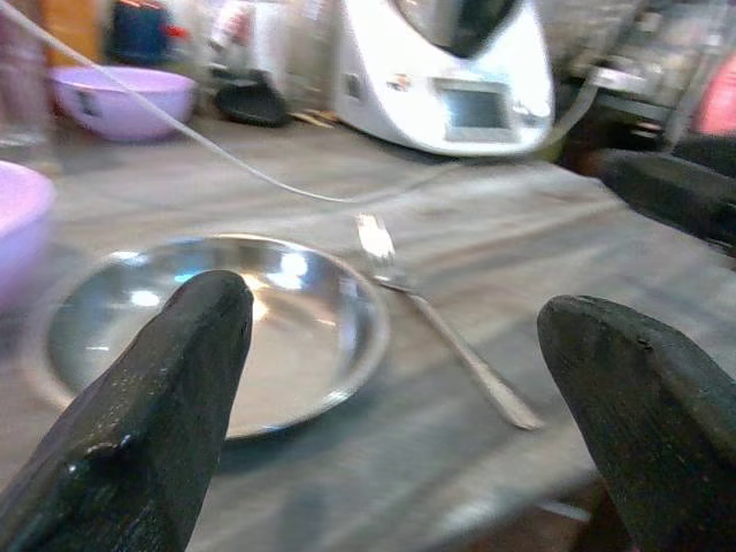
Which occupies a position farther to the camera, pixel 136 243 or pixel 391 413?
pixel 136 243

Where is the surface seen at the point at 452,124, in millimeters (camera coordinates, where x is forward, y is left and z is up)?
(609, -104, 197)

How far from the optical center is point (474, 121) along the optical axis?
62.5 cm

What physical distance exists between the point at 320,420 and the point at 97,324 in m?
0.117

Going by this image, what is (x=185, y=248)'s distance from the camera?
0.872ft

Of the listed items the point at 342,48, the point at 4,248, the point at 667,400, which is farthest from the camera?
the point at 342,48

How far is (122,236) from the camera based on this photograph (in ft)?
1.074

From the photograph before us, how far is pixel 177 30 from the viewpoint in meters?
0.607

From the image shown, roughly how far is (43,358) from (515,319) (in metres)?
0.252

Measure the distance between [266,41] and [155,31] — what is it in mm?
142

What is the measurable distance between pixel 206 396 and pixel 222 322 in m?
0.013

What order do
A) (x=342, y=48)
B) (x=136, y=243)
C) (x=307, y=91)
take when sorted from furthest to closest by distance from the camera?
1. (x=307, y=91)
2. (x=342, y=48)
3. (x=136, y=243)

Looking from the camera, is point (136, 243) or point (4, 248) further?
point (136, 243)

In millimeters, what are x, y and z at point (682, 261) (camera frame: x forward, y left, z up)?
(411, -274, 13)

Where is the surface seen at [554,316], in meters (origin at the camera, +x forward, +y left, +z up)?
(0.101, -0.039, -0.009)

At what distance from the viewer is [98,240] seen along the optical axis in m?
0.315

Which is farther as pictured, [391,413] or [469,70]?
[469,70]

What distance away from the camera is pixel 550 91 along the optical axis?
68.5 cm

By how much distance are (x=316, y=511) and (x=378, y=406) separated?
0.194ft

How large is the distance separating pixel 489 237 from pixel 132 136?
15.42 inches

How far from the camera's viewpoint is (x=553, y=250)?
1.313 feet

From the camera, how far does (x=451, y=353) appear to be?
0.263 meters

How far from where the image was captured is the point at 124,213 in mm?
361
